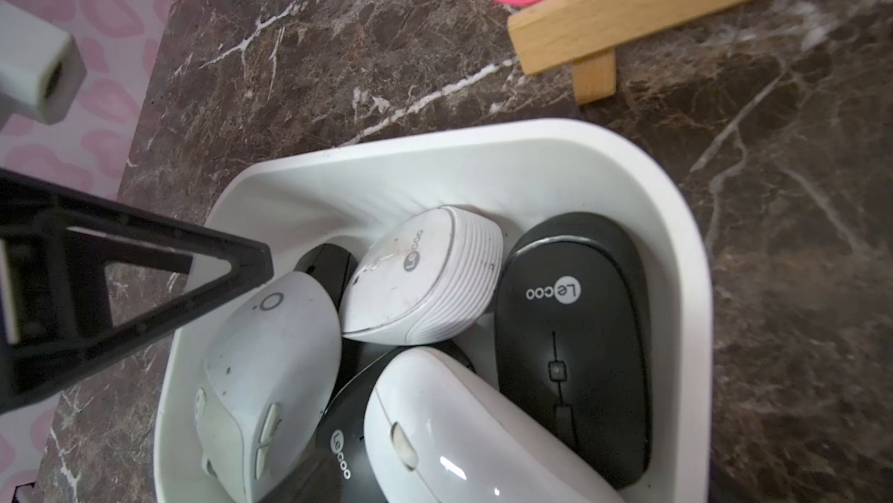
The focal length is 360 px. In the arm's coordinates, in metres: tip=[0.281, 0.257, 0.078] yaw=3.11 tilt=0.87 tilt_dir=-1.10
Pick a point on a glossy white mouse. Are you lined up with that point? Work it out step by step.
Glossy white mouse: pixel (491, 473)
Going straight down, the gripper lands at: (504, 471)
Gap right in the picture ≈ -0.004 m
Gap up in the picture ≈ 0.000 m
Picture right, in the arm's axes = (cos(yaw), sin(yaw)) = (cos(3.11), sin(3.11)) = (-1.000, 0.032)
Picture up, in the arm's axes = (-sin(yaw), cos(yaw)) = (-0.032, -1.000)
Move = gap right × picture right + gap up × picture up = -0.004 × (-1.000, 0.032) + 0.000 × (-0.032, -1.000) = (0.004, 0.000) m
Goal = tip + move = (0.281, 0.257) + (0.004, 0.000) = (0.285, 0.257) m
Length of the move = √(0.004² + 0.000²) = 0.004 m
Lined up (within 0.02 m)? 0.004 < 0.02, so yes
